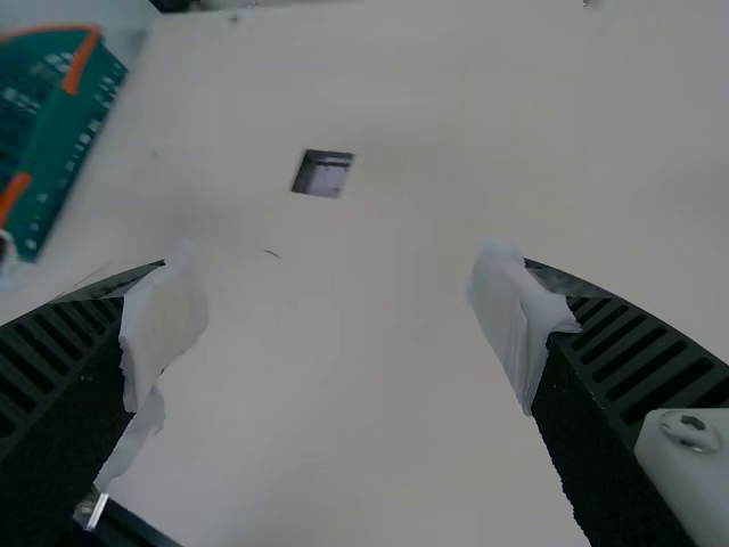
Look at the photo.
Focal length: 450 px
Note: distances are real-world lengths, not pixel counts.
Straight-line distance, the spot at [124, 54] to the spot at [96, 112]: 7 inches.
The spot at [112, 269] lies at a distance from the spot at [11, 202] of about 7 inches.
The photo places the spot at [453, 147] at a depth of 16 inches.
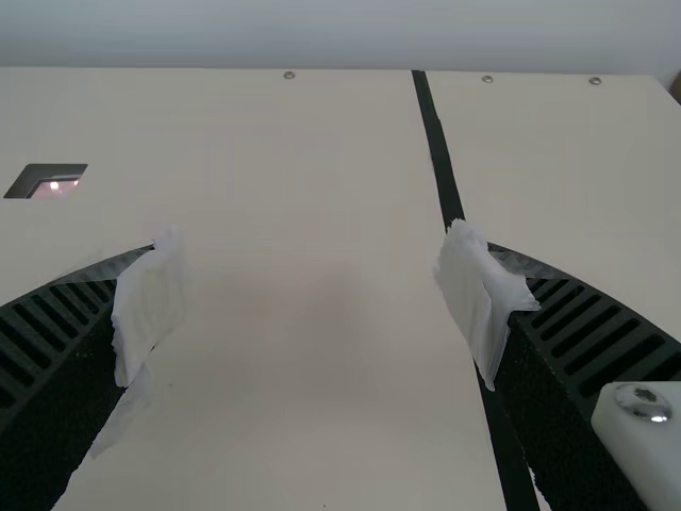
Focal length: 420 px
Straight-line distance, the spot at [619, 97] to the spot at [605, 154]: 5 inches.
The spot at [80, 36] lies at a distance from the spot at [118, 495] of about 23 inches.
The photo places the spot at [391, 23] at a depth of 22 inches.
